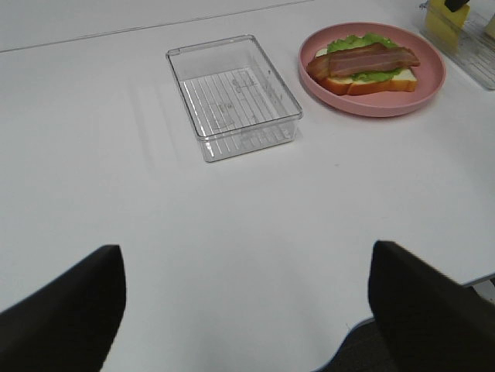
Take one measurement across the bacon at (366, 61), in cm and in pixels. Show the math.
Actual size ≈ 13.3 cm
Edges: (327, 66), (416, 57)
Size in the image = √((416 - 327)² + (66 - 57)²) = 89 px
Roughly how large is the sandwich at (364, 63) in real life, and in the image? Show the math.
Actual size ≈ 16.4 cm
Edges: (306, 67), (419, 60)
Size in the image = √((419 - 306)² + (67 - 60)²) = 113 px
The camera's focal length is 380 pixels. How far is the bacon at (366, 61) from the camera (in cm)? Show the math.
Depth = focal length × actual size / size in the image = 380 × 13.3 / 89 = 56.8 cm
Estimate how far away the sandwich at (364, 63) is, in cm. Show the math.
Depth = focal length × actual size / size in the image = 380 × 16.4 / 113 = 55.2 cm
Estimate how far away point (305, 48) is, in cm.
59.6
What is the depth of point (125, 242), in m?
0.40
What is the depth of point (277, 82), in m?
0.51
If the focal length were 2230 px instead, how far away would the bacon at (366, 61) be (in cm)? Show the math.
Depth = focal length × actual size / size in the image = 2230 × 13.3 / 89 = 333.2 cm
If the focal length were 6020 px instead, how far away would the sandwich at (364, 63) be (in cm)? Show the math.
Depth = focal length × actual size / size in the image = 6020 × 16.4 / 113 = 873.7 cm
